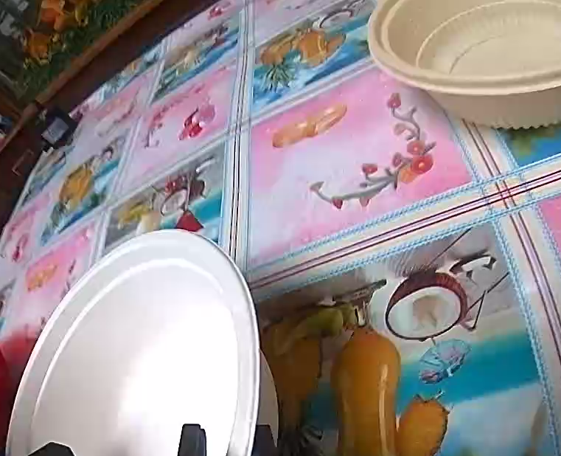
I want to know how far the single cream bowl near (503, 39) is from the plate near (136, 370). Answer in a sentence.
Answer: From the single cream bowl near (503, 39) to the plate near (136, 370) it is 0.283 metres.
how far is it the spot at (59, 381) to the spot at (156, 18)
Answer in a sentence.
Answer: A string stretched from the spot at (59, 381) to the spot at (156, 18) would measure 1.283 metres.
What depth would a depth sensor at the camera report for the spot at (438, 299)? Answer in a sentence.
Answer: The image puts the spot at (438, 299) at a depth of 0.168 metres.
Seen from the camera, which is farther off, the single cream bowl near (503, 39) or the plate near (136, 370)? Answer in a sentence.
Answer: Of the single cream bowl near (503, 39) and the plate near (136, 370), the more distant from the viewpoint is the single cream bowl.
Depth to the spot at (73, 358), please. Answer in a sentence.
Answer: The camera is separated from the spot at (73, 358) by 0.207 metres.
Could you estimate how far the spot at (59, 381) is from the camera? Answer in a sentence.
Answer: The distance from the camera to the spot at (59, 381) is 0.203 metres.
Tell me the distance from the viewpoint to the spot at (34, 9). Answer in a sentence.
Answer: The z-distance from the camera to the spot at (34, 9) is 1.225 metres.
